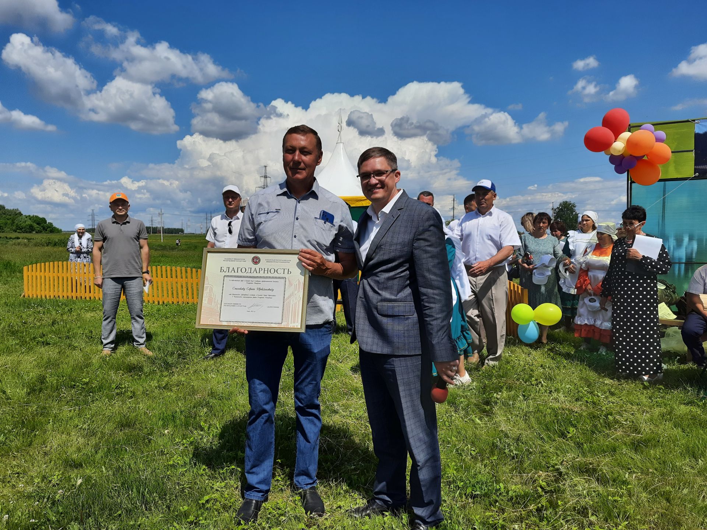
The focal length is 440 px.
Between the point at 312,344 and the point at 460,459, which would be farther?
the point at 460,459

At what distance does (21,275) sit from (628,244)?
19.6 m

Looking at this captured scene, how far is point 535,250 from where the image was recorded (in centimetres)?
749

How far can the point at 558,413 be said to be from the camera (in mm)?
4203

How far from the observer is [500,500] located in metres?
2.96

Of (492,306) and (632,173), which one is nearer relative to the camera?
(492,306)

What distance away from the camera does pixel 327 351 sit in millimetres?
2887

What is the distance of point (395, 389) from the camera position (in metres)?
2.50

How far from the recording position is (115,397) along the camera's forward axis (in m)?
4.74

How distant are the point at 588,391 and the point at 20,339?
26.9ft

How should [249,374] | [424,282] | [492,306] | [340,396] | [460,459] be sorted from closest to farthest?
[424,282]
[249,374]
[460,459]
[340,396]
[492,306]

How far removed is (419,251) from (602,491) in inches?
85.7

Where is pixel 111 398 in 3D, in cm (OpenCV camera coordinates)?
(-262, 144, 475)

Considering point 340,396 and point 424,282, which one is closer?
point 424,282

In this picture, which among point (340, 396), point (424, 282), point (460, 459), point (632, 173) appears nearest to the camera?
point (424, 282)

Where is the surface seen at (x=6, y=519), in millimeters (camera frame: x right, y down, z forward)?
(-2150, 1576, 2711)

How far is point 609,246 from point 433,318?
5.43m

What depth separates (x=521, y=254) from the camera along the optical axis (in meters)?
7.89

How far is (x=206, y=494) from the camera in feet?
9.79

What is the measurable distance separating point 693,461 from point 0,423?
19.3 feet

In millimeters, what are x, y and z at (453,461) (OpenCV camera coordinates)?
(771, 1524, 3393)

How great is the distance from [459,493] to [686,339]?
163 inches

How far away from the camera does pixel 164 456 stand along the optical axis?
11.2ft
